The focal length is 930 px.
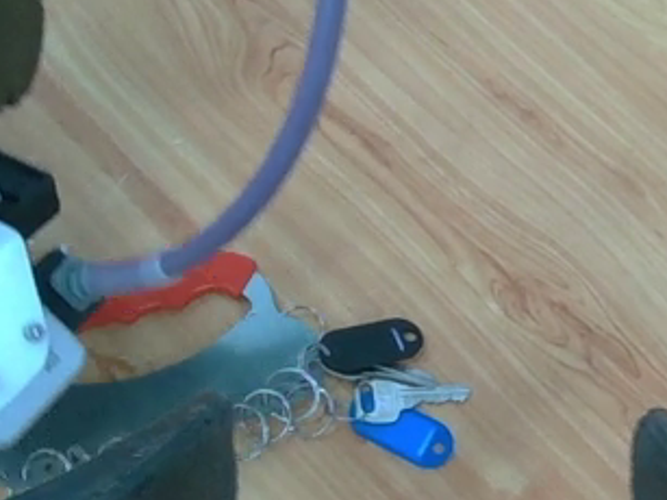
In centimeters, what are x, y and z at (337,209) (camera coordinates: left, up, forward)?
(-0.4, 1.9, 46.0)

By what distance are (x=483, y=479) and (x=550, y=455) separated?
33mm

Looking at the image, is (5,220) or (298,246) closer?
(5,220)

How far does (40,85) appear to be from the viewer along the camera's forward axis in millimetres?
488

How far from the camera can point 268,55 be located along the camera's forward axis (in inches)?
19.68

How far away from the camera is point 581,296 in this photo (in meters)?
0.44

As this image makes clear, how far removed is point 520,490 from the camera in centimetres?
39.9

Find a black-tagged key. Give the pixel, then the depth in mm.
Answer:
(372,342), 422 mm

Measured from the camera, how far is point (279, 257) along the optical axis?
17.62 inches

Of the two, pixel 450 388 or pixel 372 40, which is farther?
pixel 372 40

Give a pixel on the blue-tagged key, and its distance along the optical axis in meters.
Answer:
[407, 438], 0.406 meters

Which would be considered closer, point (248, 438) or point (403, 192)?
point (248, 438)

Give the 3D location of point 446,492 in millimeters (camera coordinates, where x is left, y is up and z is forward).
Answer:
(-50, -106, 399)

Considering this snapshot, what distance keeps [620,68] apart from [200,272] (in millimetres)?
252

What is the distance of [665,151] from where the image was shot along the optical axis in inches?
18.87

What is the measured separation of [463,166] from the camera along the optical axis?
473mm

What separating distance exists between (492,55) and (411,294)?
15.0 cm

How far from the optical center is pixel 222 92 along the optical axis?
489 mm
